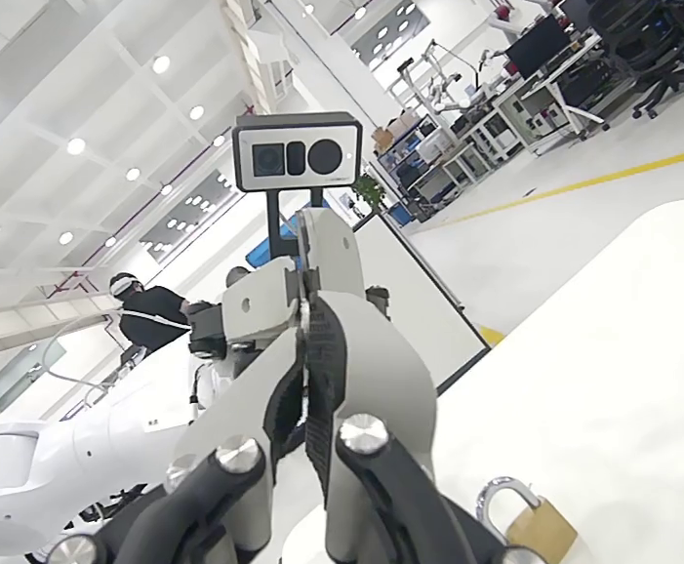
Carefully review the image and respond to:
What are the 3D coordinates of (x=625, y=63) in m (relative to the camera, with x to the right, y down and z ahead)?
(2.206, -1.700, 4.054)

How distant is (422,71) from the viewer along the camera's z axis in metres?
6.150

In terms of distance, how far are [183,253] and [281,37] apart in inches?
105.52

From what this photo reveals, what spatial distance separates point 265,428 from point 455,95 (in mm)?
6510

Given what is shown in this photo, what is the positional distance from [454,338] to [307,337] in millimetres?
2083

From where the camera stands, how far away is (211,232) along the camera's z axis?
19.368ft

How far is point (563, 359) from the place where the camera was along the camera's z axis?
1.492 feet

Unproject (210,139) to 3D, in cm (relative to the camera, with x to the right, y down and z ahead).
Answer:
(-178.4, -198.0, 638.9)

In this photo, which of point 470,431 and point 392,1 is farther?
point 392,1

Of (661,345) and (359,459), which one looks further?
(661,345)

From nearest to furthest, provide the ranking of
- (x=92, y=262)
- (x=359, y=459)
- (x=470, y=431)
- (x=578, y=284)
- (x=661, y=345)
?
(x=359, y=459) → (x=661, y=345) → (x=470, y=431) → (x=578, y=284) → (x=92, y=262)

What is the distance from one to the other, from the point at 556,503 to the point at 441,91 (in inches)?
246.73

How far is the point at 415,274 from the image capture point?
6.978 feet

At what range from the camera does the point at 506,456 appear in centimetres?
39.0

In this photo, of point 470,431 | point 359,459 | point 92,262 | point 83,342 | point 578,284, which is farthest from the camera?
point 92,262

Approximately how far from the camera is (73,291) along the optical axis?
5.913 metres

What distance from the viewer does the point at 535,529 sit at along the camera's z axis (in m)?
0.276

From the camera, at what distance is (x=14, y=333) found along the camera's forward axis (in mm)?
5269

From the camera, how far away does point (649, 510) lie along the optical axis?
26.5 centimetres

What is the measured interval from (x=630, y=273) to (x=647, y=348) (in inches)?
5.56

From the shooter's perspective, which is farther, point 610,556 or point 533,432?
point 533,432

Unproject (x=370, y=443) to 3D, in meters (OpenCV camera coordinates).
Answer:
(0.005, 0.029, 0.085)

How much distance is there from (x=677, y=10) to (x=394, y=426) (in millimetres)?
4879
